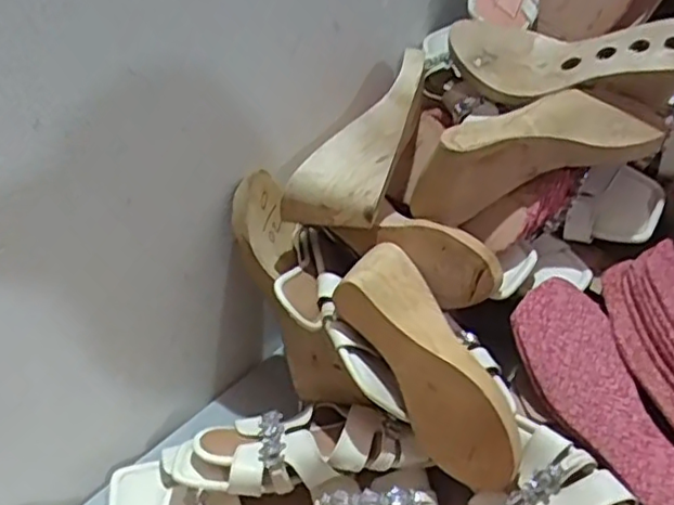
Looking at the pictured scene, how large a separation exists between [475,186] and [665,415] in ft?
0.803

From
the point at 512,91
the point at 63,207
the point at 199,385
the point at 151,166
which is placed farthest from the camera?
the point at 199,385

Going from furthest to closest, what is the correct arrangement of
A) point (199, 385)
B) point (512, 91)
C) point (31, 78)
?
1. point (199, 385)
2. point (512, 91)
3. point (31, 78)

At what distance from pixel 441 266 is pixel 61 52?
343 millimetres

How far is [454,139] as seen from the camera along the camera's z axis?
0.586m

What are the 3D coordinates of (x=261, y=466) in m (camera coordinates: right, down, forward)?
(-0.061, 0.172, 0.554)

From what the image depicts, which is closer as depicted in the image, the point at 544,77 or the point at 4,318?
the point at 4,318

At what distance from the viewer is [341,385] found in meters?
0.615

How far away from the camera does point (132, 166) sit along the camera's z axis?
548 millimetres

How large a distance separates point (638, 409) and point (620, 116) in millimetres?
246

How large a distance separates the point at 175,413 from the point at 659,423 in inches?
17.71

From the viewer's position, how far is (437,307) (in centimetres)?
58.6

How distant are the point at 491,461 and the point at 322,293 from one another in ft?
0.665

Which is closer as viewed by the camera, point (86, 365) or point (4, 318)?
point (4, 318)

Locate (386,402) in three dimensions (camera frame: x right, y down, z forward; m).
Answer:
(0.040, 0.122, 0.558)

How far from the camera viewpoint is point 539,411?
1.900 feet

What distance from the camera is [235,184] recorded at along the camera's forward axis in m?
0.643

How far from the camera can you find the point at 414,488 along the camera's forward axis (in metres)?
0.599

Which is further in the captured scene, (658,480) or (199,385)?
(199,385)

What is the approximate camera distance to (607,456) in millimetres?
549

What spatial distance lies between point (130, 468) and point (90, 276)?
200mm

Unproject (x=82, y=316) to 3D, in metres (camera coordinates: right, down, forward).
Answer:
(-0.206, 0.052, 0.559)

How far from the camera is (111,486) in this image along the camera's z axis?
2.051 feet
